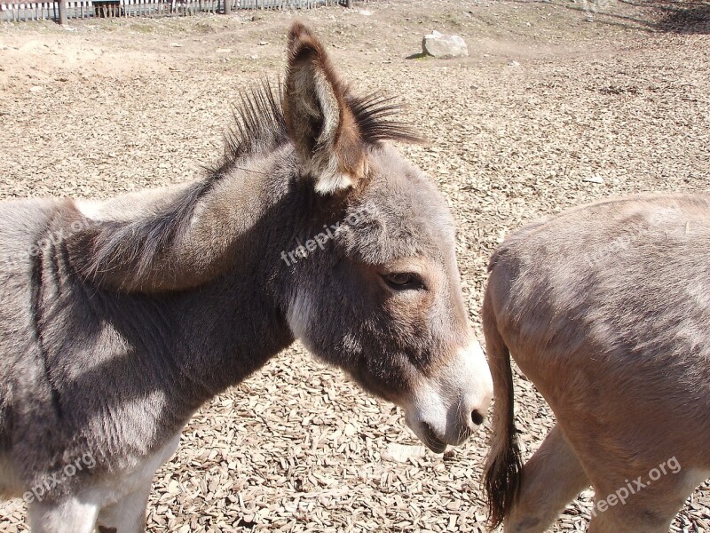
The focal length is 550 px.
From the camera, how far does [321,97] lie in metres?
1.55

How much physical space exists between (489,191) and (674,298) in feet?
13.1

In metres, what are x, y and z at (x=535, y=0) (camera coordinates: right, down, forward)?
(5.74, -8.44, 17.41)

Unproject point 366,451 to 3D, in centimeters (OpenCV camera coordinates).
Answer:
(7, 109, 324)

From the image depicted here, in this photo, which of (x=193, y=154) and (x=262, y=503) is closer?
(x=262, y=503)

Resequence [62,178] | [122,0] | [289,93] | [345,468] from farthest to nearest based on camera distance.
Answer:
[122,0] > [62,178] > [345,468] > [289,93]

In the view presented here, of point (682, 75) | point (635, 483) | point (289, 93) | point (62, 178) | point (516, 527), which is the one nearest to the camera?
point (289, 93)

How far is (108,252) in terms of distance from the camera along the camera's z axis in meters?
1.78

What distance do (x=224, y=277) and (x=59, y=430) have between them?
2.34ft

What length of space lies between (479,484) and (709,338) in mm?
1544

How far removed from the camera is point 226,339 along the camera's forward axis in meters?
1.86

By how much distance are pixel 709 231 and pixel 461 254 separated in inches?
106

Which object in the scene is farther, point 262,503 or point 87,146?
point 87,146

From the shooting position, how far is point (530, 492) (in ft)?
8.64

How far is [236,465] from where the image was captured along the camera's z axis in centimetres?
311

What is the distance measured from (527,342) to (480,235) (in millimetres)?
2864

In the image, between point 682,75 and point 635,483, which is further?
point 682,75

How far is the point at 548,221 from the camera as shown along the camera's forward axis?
2.60 metres

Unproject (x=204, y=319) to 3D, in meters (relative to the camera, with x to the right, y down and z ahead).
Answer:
(-0.51, 0.18, 1.85)

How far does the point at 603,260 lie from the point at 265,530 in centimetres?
207

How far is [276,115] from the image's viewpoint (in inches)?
74.3

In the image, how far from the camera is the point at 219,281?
1822mm

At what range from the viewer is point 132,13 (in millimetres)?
13914
